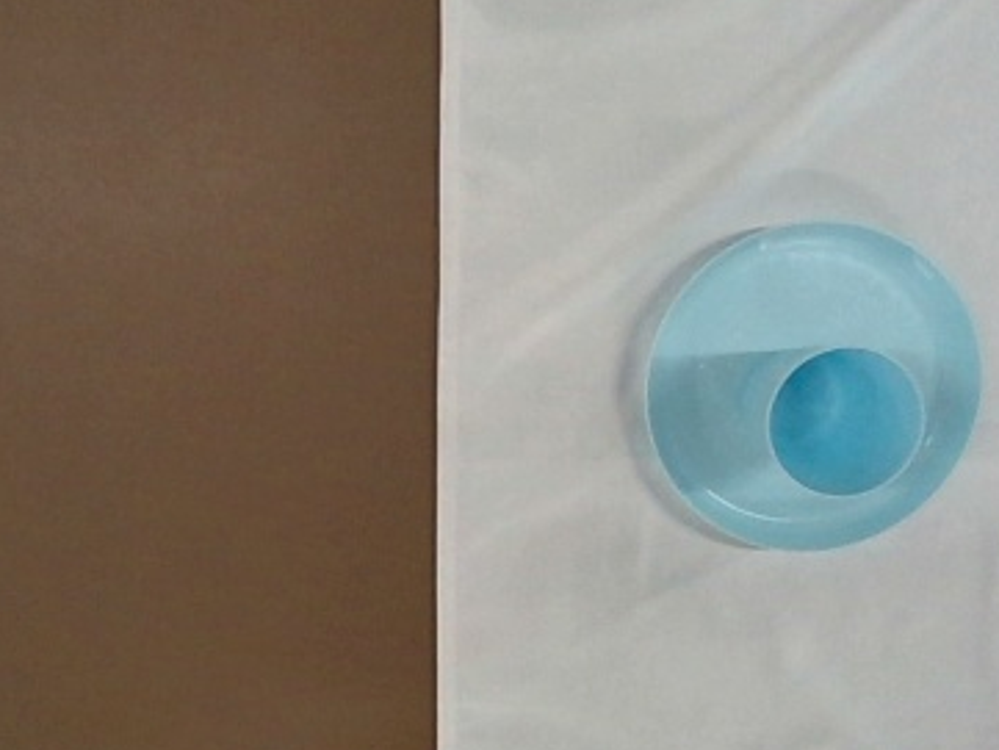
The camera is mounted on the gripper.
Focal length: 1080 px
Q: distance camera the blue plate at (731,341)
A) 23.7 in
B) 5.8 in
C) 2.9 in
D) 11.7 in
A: A)
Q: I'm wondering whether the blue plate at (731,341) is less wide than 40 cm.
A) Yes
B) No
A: A)
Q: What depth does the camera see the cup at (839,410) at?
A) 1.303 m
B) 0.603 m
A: B)
